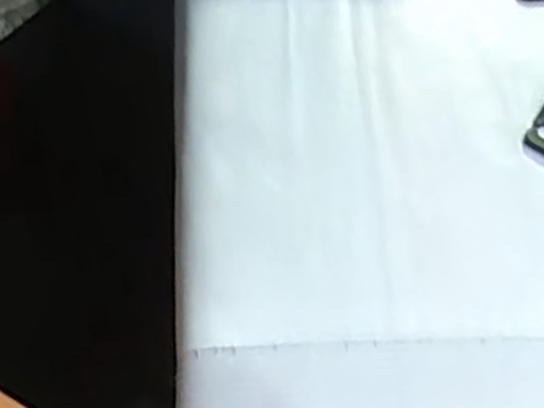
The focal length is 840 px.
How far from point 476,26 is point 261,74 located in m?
0.13

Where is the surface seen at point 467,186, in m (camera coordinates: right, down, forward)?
(0.094, -0.008, 0.404)

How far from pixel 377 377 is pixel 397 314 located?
3.1 centimetres

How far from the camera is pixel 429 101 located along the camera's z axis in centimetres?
43.6

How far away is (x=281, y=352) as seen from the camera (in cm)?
34.3

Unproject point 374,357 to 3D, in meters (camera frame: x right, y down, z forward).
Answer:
(0.042, 0.062, 0.346)

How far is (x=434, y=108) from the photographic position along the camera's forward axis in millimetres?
434

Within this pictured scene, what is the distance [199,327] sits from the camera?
344mm

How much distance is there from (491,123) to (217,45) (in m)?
0.15

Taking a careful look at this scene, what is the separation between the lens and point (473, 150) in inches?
16.44

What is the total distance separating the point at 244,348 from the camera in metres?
0.34

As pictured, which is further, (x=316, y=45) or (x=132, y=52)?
(x=132, y=52)

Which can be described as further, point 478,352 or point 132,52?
point 132,52

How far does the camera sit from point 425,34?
0.47 m

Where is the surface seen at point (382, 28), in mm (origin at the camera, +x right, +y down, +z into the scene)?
(62, -98, 469)

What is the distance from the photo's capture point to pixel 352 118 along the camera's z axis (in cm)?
42.2

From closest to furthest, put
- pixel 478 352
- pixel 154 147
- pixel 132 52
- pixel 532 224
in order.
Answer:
pixel 478 352 → pixel 532 224 → pixel 132 52 → pixel 154 147

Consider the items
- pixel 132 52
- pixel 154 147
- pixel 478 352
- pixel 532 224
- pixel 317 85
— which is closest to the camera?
pixel 478 352

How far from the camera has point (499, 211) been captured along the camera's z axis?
1.294 ft

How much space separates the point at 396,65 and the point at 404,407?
0.20m

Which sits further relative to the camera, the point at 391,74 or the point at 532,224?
the point at 391,74

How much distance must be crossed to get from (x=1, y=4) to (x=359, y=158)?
36.2 cm

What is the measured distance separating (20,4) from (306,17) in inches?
11.36
